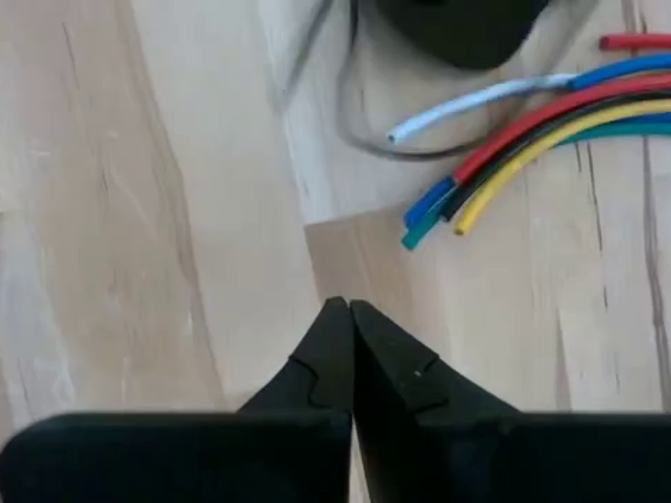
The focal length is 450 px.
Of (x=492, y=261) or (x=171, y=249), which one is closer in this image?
(x=171, y=249)

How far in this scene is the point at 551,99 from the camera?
0.527 feet

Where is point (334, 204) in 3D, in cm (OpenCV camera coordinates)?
(-0.1, -1.6, 15.4)

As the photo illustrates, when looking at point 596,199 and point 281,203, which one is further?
point 596,199

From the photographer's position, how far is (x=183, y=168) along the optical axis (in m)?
0.144

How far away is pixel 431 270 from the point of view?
0.535 feet

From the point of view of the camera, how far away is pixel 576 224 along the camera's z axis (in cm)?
17.1

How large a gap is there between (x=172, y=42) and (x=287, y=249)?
0.076 m

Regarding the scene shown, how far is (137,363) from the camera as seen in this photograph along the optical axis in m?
0.149

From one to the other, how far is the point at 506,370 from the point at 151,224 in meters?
0.139

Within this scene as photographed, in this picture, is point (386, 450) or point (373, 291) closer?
point (386, 450)

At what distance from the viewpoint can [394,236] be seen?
0.522ft

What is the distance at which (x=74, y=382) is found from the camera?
14.5cm

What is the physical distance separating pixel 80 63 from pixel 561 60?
16.1cm

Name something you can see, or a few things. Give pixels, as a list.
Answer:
- multicoloured wires (561, 126)

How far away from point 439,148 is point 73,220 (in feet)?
0.407

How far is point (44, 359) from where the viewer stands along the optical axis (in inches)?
5.62

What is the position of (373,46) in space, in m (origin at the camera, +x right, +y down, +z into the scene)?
(0.013, -0.068, 0.150)
